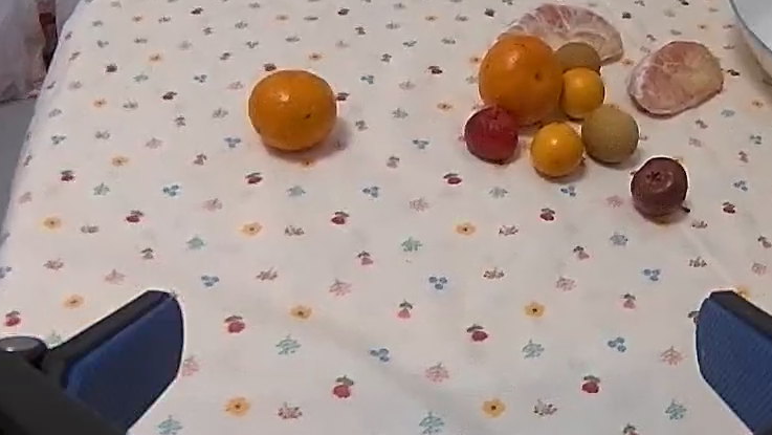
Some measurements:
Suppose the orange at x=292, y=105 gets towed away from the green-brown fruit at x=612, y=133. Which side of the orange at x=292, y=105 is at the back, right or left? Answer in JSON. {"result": "right"}
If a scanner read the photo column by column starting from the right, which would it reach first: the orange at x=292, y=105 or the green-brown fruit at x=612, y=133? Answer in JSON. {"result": "the green-brown fruit"}
